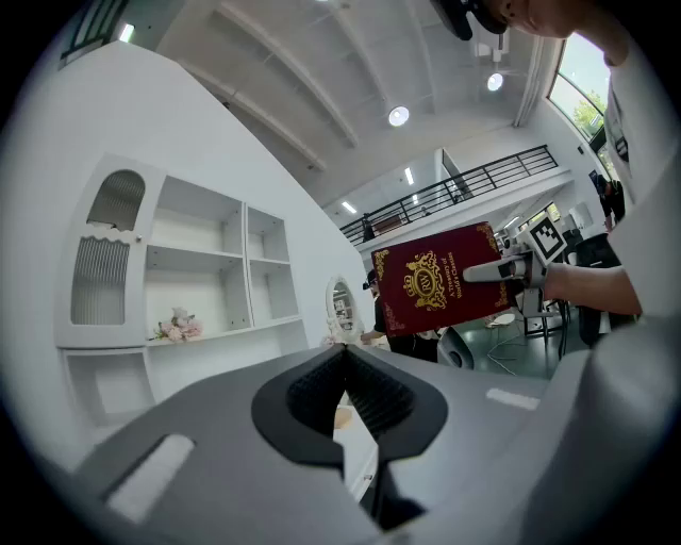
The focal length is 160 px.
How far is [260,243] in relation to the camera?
1.005 m

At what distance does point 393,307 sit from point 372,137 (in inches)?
229.10

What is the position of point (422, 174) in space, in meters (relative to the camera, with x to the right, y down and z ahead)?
(3.031, -3.690, 5.153)

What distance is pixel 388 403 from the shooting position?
2.59 inches

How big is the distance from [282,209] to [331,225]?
0.924 meters

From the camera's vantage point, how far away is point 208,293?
0.630 metres

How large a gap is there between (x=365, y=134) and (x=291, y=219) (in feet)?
15.545

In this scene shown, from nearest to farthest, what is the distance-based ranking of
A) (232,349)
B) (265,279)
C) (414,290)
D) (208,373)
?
(414,290)
(208,373)
(232,349)
(265,279)

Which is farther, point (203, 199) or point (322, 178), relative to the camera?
point (322, 178)

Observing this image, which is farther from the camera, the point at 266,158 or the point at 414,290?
the point at 266,158

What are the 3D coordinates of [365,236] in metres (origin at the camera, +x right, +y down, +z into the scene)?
(0.712, -1.084, 4.917)

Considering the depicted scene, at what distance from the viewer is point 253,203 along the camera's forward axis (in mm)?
1058

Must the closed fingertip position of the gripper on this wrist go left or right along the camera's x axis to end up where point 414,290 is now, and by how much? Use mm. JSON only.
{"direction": "right", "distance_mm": 109}

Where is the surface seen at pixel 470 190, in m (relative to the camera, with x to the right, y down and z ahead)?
(3.964, -2.527, 3.869)

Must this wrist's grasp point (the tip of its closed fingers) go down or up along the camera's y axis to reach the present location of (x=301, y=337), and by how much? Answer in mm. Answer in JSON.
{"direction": "down", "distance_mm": 310}

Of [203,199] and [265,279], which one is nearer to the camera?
[203,199]

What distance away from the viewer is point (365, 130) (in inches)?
154.39

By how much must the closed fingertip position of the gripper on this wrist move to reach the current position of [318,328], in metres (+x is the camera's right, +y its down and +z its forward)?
(-0.208, 0.423, 1.177)

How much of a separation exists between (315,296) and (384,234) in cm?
367.6

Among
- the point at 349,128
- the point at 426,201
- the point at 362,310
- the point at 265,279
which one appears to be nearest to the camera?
the point at 265,279

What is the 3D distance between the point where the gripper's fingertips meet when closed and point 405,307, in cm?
17.1

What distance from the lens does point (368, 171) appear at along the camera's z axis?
495.7cm

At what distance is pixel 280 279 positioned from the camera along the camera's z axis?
90.7 centimetres

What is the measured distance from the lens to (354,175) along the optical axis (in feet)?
16.605

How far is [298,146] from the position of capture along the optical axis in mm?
3918

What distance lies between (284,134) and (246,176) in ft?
12.768

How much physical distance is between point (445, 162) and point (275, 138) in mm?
5659
